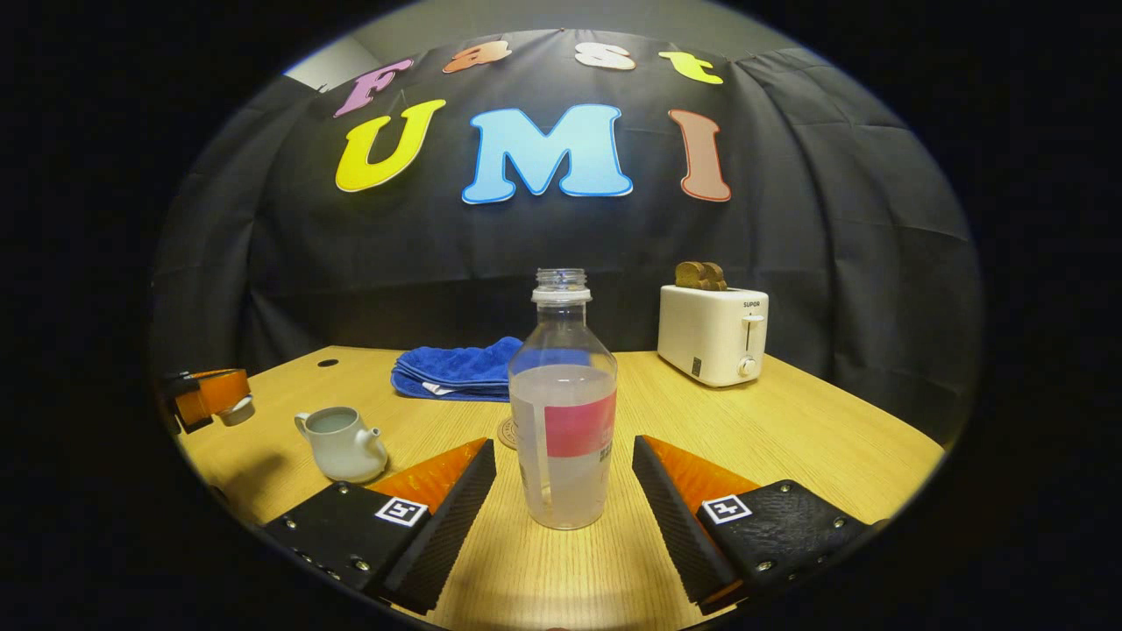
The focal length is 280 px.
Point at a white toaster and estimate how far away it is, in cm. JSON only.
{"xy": [711, 321], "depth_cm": 36.2}
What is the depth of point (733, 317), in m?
0.340
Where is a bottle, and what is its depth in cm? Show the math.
Position in the image: (563, 365)
Edge pixels: (510, 398), (614, 398)
Size in pixels = 614 − 510 = 104 px
Physical size ≈ 4.9 cm
Distance = focal length × physical size ÷ size in pixels = 280 × 4.9 ÷ 104 = 13.2 cm
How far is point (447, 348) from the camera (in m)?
0.584
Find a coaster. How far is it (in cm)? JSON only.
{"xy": [504, 432], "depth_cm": 27.4}
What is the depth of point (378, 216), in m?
0.509
